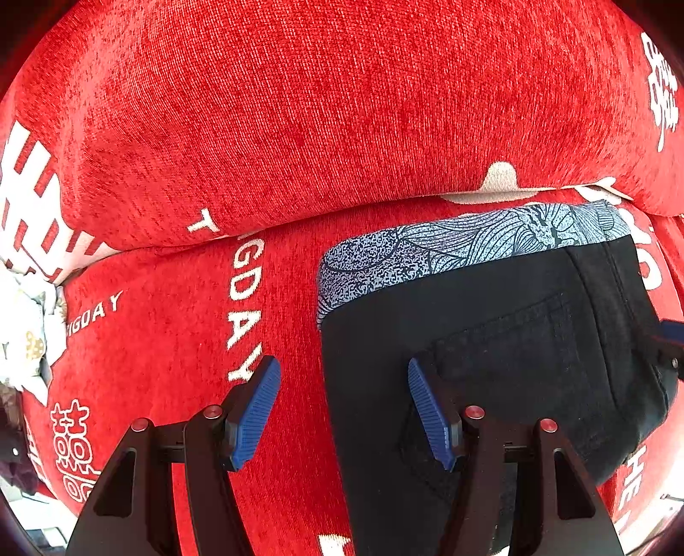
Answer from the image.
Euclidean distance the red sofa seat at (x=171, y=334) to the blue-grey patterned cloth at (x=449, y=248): 262 mm.
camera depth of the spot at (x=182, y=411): 196 mm.
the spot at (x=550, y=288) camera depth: 118 mm.
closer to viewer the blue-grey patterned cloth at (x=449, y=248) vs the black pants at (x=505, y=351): The black pants.
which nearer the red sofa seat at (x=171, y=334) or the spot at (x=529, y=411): The spot at (x=529, y=411).
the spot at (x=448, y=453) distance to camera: 62 mm.
